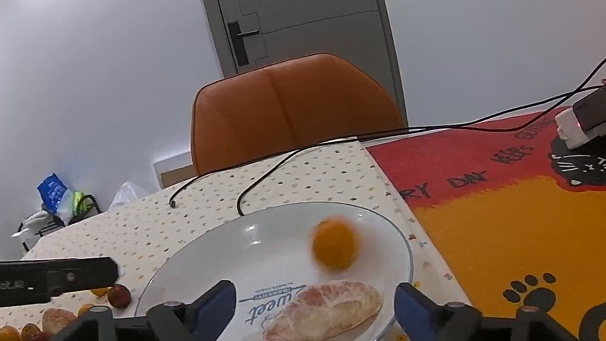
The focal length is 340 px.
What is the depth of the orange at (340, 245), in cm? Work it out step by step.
Physical size ~ 3.9 cm
Endpoints: (310, 245), (360, 245)
Apparent size = 360 - 310 = 50 px
Distance = focal length * physical size / apparent size = 340 * 3.9 / 50 = 26.5 cm
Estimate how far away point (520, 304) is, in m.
0.199
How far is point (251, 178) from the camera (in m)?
0.534
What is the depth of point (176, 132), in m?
1.696
